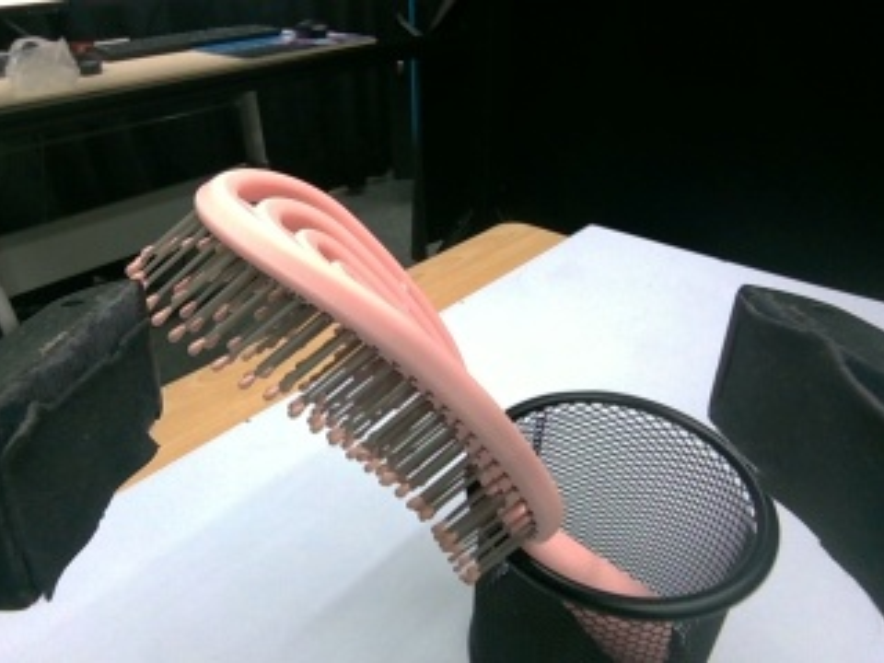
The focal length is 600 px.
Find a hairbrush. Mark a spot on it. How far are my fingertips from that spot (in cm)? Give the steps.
Where the fingertips would meet: pixel (445, 342), depth ≈ 11.2 cm
Hairbrush: pixel (277, 285), depth ≈ 10.2 cm
Ahead = object depth - fingertip depth = 10.2 - 11.2 = -1.0 cm
Right of the fingertips ≈ -2.9 cm
Down from the fingertips ≈ -1.0 cm
Straight-line distance = √(ahead² + right² + down²) = √((-1.0)² + (-2.9)² + (-1.0)²) = 3.2 cm
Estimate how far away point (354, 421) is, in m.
0.111
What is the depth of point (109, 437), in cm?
8.2
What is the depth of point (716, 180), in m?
1.084
